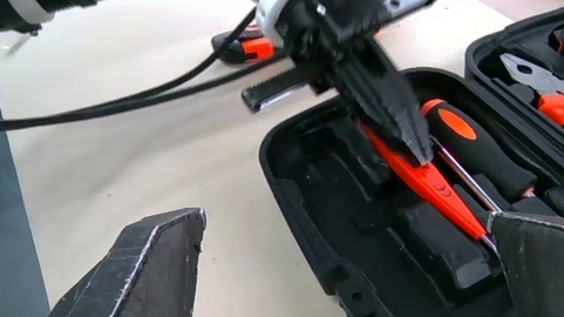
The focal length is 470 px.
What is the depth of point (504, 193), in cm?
24.5
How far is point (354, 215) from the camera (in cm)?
25.9
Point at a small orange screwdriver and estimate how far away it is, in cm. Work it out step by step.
Pixel: (425, 180)
Opposite edges: (421, 197), (443, 175)
Apparent size = √((443 − 421)² + (197 − 175)²) = 31 px
Physical size ≈ 1.7 cm
Distance from the camera = focal length × physical size / apparent size = 470 × 1.7 / 31 = 25.8 cm
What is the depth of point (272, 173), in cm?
25.6
